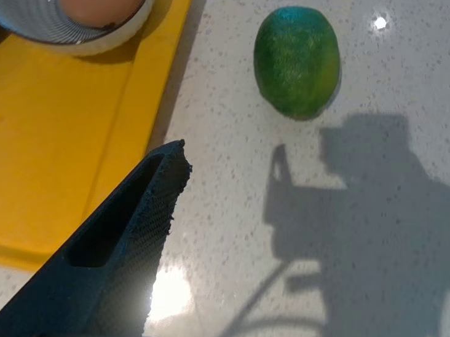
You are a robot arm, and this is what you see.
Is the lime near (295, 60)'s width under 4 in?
yep
